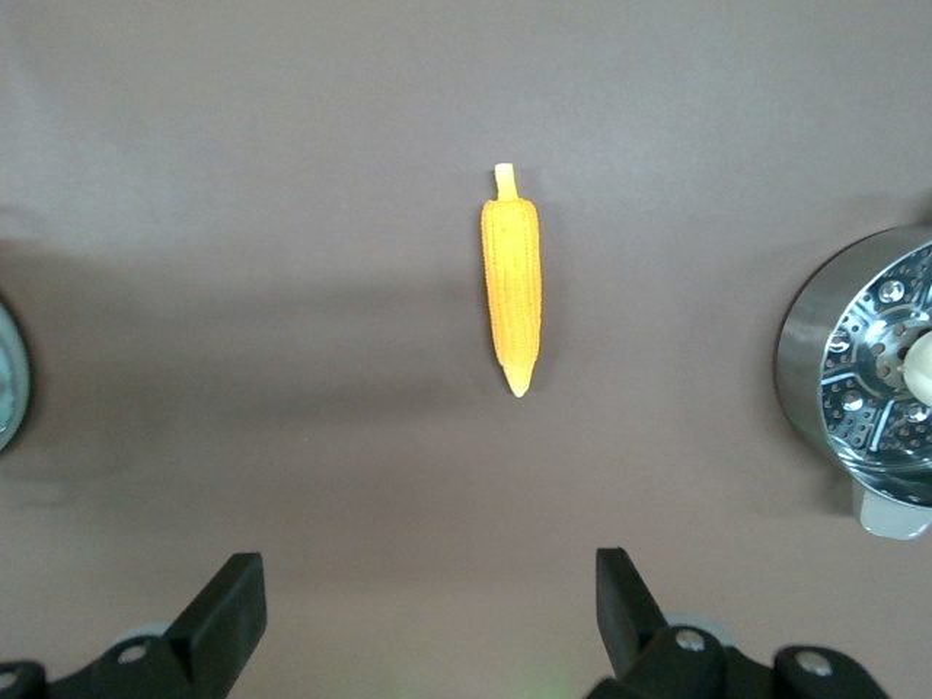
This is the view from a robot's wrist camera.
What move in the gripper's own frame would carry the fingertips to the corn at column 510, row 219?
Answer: right 4.9 cm / up 13.6 cm / forward 33.9 cm
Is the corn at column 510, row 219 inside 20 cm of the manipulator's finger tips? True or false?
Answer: false
